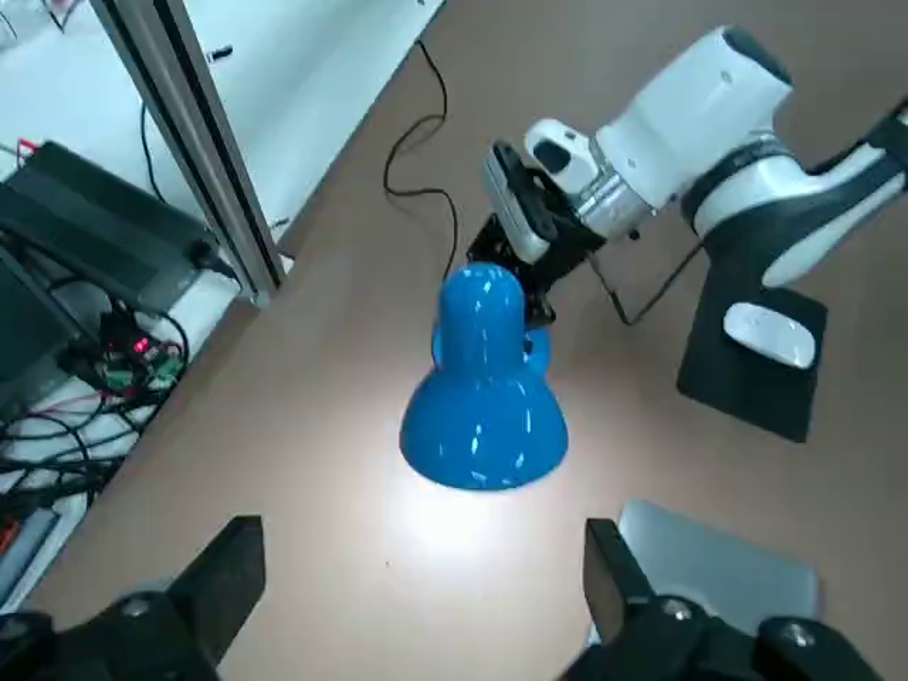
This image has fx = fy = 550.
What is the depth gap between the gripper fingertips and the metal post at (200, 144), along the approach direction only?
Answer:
Approx. 29.5cm.
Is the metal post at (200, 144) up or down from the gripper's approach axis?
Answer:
Up.
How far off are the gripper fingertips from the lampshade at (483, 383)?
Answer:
Approx. 17.5cm.
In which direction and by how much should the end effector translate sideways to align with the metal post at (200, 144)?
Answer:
19.8cm left.
